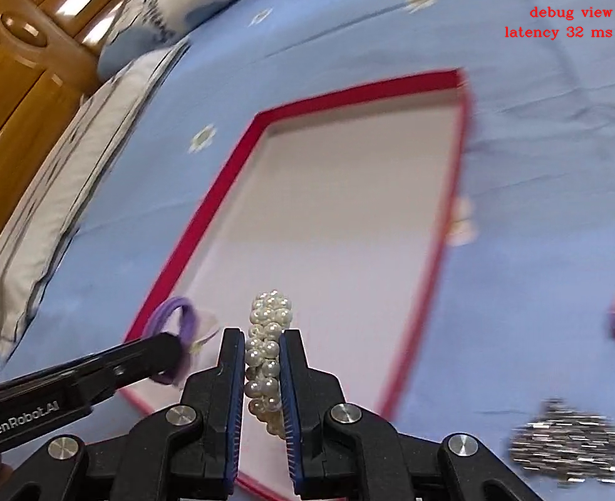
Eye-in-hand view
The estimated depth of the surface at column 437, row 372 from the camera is 0.17 metres.
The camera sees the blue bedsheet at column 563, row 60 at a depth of 0.22 metres.
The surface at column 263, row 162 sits 0.35 metres from the camera.
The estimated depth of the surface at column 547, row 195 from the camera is 0.19 metres.
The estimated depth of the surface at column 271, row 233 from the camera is 0.29 metres.
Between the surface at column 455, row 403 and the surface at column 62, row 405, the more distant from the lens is the surface at column 455, row 403.
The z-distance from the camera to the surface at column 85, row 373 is 0.13 metres.
